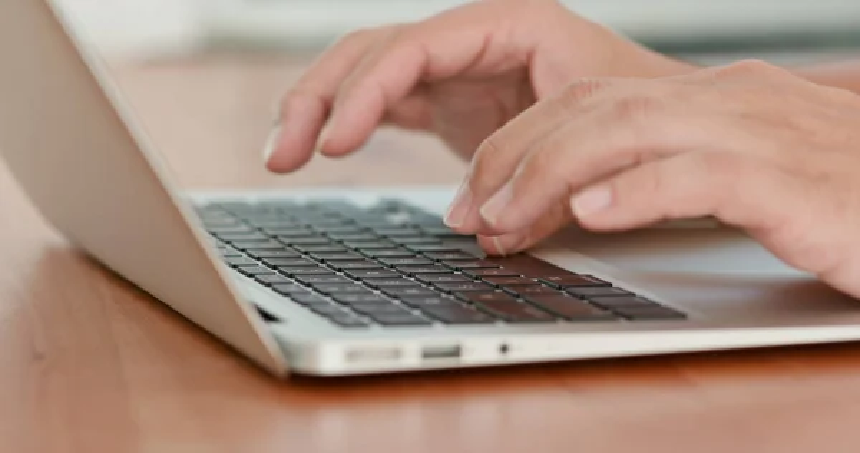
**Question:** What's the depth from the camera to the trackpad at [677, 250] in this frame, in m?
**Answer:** 0.862 m

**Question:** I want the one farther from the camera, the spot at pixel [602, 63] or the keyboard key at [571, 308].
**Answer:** The spot at pixel [602, 63]

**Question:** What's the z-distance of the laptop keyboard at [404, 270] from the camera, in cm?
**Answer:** 79.3 cm

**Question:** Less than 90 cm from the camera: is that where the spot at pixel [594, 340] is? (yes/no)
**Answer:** Yes

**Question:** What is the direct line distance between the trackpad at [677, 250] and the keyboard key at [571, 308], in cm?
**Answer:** 14.5 cm

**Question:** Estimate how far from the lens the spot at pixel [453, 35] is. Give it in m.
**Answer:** 0.999 m

